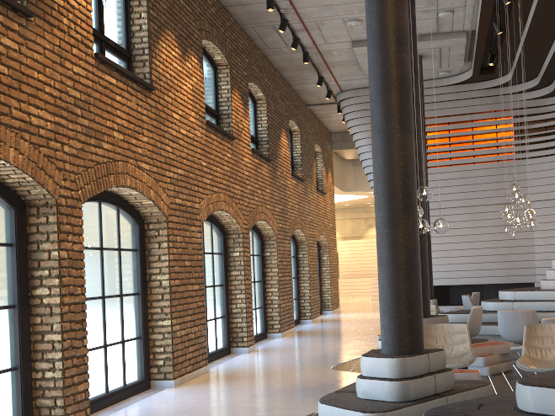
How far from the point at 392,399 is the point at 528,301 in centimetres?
766

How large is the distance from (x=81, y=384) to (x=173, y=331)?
2.58 metres

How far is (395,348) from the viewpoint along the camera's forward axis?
621cm

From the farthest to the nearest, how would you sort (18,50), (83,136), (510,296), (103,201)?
(510,296), (103,201), (83,136), (18,50)

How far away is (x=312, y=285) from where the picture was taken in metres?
20.4

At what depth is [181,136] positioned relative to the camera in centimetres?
1068

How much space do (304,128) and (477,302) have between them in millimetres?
7035

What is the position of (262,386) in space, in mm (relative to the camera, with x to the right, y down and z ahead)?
(-196, 2290, 9459)

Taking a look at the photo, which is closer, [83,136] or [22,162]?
[22,162]

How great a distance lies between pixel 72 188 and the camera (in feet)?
24.4

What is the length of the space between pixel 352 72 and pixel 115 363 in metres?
11.0

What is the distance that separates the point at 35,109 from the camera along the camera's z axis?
690cm

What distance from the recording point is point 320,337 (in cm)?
1581

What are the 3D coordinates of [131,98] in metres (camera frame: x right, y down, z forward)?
(-1.72, -1.30, 9.07)

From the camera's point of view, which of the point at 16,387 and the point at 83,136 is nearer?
the point at 16,387

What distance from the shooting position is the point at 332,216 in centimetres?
2504

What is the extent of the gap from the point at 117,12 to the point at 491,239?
1179cm

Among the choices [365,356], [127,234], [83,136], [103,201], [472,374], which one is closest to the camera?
[365,356]

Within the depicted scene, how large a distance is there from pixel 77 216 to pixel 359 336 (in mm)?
9195

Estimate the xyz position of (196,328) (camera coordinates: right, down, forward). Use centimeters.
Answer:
(-117, 174, 1075)

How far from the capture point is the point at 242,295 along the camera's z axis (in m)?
13.5

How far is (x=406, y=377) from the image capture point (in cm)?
602

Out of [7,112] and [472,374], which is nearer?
[7,112]
